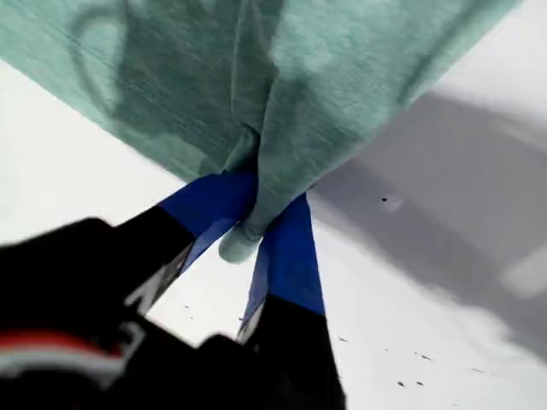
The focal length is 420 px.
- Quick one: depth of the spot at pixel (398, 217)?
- Around 12.4 centimeters
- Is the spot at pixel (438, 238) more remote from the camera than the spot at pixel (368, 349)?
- No
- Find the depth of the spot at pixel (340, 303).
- Around 16.2 centimeters
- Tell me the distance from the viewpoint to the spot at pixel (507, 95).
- Around 9.2 centimeters
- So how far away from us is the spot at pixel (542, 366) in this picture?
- Around 15.2 centimeters
